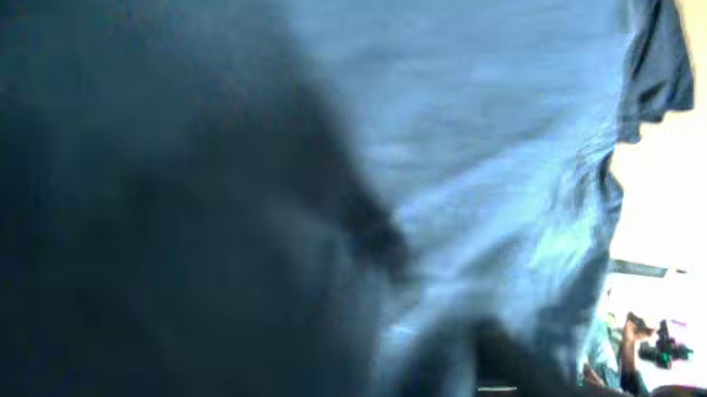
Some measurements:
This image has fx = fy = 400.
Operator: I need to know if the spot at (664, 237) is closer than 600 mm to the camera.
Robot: No
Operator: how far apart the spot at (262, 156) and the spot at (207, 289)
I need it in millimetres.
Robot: 34
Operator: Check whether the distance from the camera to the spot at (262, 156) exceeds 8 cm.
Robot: Yes
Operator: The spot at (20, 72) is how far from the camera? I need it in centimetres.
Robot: 6.3
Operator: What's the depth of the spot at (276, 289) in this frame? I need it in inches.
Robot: 3.6
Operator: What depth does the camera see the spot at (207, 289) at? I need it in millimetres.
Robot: 80
